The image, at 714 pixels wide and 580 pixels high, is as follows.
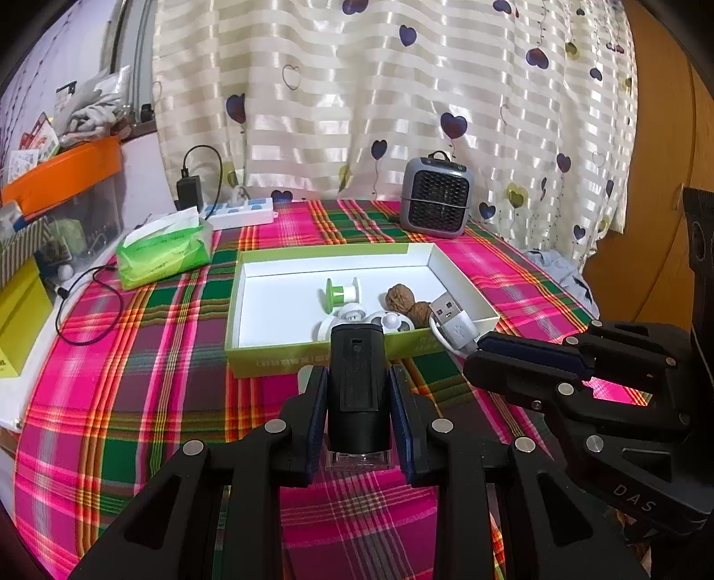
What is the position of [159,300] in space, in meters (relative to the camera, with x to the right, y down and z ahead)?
(-0.228, -0.002, 0.258)

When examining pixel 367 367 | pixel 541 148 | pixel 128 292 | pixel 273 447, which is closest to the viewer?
pixel 273 447

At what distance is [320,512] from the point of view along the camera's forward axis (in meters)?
0.128

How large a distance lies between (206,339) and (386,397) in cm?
19.5

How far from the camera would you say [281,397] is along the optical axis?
192 millimetres

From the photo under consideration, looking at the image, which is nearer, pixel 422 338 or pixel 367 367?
pixel 367 367

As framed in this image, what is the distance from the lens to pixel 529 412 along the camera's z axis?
0.190 meters

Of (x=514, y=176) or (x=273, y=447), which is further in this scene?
(x=514, y=176)

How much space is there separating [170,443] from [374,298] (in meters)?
0.240

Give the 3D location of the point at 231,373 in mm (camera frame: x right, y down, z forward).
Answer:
(-102, 58, 202)

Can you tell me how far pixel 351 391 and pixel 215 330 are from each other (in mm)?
188

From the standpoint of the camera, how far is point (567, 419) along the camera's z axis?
6.9cm

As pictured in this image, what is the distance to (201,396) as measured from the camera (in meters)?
0.180

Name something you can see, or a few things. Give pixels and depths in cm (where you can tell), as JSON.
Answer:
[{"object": "shallow green-and-white box", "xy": [286, 357], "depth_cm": 19.4}, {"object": "green tissue pack", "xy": [165, 250], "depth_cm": 28.6}, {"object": "grey heater", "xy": [435, 201], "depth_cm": 41.2}, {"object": "plaid tablecloth", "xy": [112, 379]}]

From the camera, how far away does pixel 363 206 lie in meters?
0.550

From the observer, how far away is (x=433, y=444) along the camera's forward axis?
72 mm

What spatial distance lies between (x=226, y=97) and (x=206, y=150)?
0.367ft

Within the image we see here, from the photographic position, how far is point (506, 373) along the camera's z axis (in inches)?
3.99
